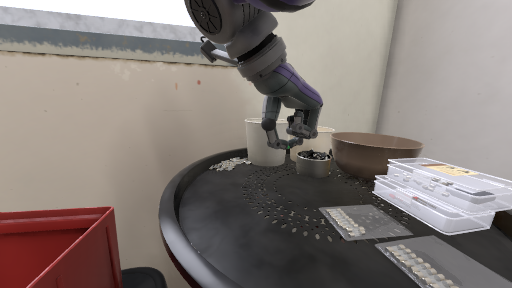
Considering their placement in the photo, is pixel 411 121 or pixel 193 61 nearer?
pixel 193 61

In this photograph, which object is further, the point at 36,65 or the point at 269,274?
the point at 36,65

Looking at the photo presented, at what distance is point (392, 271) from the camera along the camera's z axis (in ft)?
0.521

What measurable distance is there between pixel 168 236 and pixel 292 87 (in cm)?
20.7

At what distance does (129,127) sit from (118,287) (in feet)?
1.183

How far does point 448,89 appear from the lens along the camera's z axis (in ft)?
1.384

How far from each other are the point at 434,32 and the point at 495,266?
519mm

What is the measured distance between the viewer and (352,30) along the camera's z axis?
525mm

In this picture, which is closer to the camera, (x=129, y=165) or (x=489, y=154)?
(x=489, y=154)

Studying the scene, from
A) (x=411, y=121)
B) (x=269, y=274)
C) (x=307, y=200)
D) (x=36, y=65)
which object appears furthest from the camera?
(x=411, y=121)

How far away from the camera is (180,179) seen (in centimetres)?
28.4

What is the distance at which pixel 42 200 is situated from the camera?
457mm

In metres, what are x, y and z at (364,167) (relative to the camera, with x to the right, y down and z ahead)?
(0.187, 0.041, 0.318)

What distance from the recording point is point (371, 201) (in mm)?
273

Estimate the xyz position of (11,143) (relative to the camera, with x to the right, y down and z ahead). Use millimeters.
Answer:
(-555, -1, 418)

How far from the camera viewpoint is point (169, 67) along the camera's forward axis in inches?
17.71

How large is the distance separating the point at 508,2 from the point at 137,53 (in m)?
0.740

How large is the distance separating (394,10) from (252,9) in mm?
590

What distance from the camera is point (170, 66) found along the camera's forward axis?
45.0 centimetres

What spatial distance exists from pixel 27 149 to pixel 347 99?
0.838 metres

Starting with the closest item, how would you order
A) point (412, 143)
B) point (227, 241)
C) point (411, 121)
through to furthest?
point (227, 241) < point (412, 143) < point (411, 121)

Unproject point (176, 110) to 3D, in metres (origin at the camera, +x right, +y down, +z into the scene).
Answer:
(-0.205, -0.086, 0.475)

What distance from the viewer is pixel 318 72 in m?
0.531
